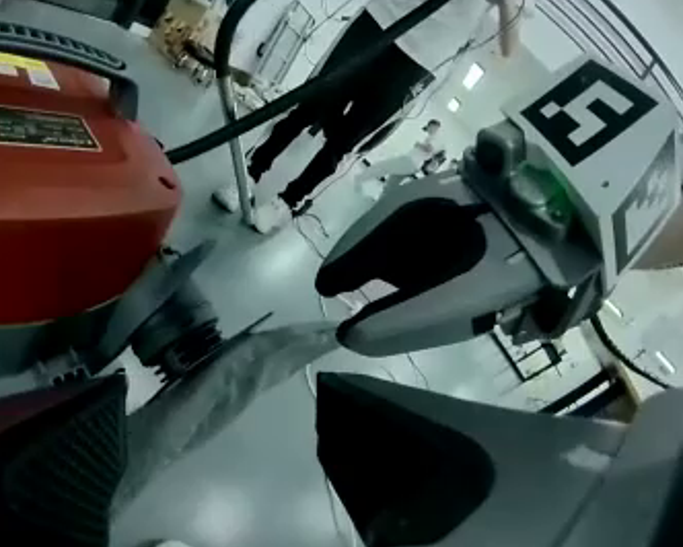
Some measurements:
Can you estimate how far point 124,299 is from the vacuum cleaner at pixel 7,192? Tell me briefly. My estimate is 9.6 cm.
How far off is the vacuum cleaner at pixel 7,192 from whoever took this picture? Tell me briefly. I'd say 7.0 cm.
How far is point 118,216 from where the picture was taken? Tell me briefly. Roughly 11.5 cm.
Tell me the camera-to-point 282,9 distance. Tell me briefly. That's 255.6 cm.
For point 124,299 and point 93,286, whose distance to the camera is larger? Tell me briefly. Point 124,299, it's more distant.
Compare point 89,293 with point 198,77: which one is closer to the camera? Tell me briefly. Point 89,293 is nearer the lens.
